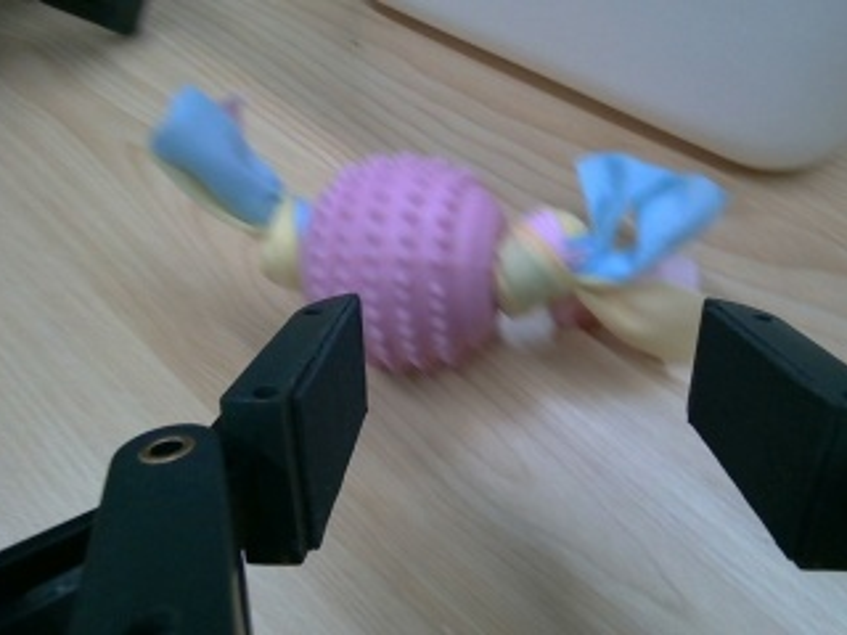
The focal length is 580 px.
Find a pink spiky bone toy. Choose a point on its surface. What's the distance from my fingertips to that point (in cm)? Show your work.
Where the fingertips would meet: at (526, 350), depth ≈ 11.2 cm
Pink spiky bone toy: at (401, 239), depth ≈ 13.2 cm
Ahead = object depth - fingertip depth = 13.2 - 11.2 = 2.0 cm
Right of the fingertips ≈ -2.7 cm
Down from the fingertips ≈ -2.4 cm
Total distance = √(ahead² + right² + down²) = √(2.0² + (-2.7)² + (-2.4)²) = 4.1 cm
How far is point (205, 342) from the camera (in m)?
0.18
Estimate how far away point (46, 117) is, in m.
0.24
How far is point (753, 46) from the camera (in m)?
0.17
